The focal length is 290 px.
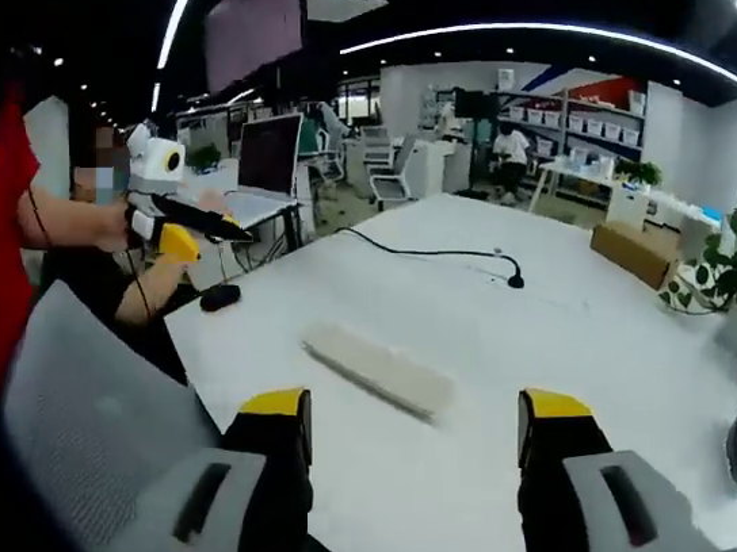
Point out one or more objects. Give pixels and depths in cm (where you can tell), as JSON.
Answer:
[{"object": "cutlery case", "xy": [378, 371], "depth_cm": 40.6}, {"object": "black cable", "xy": [428, 250]}, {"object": "laptop", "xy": [262, 172], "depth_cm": 81.6}, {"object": "big white table", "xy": [530, 356], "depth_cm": 39.5}]

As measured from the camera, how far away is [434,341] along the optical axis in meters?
0.451

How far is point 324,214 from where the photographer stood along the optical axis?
131.24 inches

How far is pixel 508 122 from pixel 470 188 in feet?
7.067

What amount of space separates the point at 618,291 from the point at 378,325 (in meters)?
0.598

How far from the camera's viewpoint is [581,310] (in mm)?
471

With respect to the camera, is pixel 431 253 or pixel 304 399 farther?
pixel 431 253

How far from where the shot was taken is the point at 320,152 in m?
1.860

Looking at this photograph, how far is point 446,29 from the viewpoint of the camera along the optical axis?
3.086m

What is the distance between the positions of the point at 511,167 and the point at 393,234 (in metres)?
3.951

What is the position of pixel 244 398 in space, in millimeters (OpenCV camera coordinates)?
(-185, 177, 363)

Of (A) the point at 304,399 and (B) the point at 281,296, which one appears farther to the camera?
(B) the point at 281,296

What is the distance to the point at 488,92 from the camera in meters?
4.886

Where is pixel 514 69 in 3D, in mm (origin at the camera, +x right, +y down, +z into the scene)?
(2960, -4476, 4368)

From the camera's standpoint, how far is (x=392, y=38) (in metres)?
3.737

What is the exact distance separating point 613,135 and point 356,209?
4.725 meters

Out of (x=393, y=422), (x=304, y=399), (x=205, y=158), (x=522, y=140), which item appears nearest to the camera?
(x=304, y=399)

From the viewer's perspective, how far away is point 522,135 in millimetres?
3795
